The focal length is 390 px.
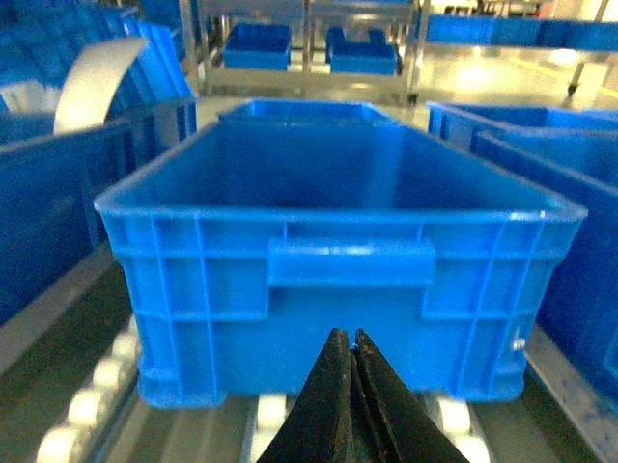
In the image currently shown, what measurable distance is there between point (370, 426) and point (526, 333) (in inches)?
10.75

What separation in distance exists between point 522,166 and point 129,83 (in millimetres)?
631

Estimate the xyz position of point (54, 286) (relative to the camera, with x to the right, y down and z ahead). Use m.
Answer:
(-0.277, 0.050, 0.411)

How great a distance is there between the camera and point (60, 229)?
44.2cm

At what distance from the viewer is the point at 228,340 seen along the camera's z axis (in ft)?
0.91

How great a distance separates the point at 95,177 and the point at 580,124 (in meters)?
1.02

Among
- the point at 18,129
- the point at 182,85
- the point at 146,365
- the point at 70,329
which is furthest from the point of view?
the point at 182,85

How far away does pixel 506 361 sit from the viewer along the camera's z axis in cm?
30.4

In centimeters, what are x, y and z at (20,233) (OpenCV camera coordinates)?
(-28.8, -0.6, 37.8)

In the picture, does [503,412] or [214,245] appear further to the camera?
[503,412]

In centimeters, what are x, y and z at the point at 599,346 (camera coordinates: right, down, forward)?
(23.5, 8.9, 32.3)

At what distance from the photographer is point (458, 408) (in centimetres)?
31.1

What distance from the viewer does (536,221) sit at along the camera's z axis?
0.24m

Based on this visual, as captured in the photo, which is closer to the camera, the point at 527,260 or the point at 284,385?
the point at 527,260

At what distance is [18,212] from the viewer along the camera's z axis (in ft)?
1.23

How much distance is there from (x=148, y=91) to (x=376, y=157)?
44.7 cm

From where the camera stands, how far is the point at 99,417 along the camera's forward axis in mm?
305

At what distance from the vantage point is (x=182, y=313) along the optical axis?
262mm

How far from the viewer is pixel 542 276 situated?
270mm

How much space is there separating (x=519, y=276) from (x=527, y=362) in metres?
0.11

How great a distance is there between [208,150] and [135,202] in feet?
0.83

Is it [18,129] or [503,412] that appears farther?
[18,129]

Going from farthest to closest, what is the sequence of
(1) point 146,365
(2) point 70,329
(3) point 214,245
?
(2) point 70,329 → (1) point 146,365 → (3) point 214,245
